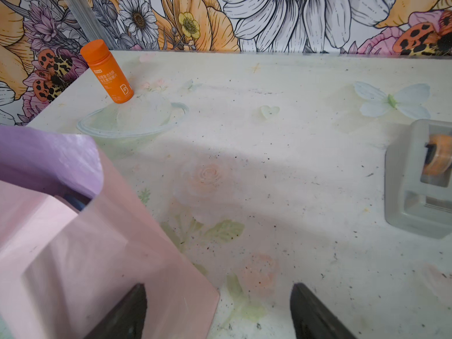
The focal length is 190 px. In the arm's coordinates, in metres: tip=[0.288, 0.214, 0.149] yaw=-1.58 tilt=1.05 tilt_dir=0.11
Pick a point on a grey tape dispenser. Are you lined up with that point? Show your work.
Grey tape dispenser: at (427, 210)
Spot straight below the gripper: (244, 306)
Offset right in the picture ≈ 0.188 m
Offset up in the picture ≈ 0.072 m
Picture right, in the arm's axes = (cos(yaw), sin(yaw)) = (cos(-1.58), sin(-1.58)) = (-0.009, -1.000)
Picture up, in the arm's axes = (-sin(yaw), cos(yaw)) = (1.000, -0.009)
Move = offset right * picture right + offset up * picture up = 0.188 * (-0.009, -1.000) + 0.072 * (1.000, -0.009) = (0.070, -0.189) m
Target = tip + move = (0.288, 0.214) + (0.070, -0.189) = (0.358, 0.025) m
Distance to move = sqrt(0.070^2 + (-0.189)^2) = 0.202 m
Lined up (within 0.02 m)? 0.202 >= 0.02, so no
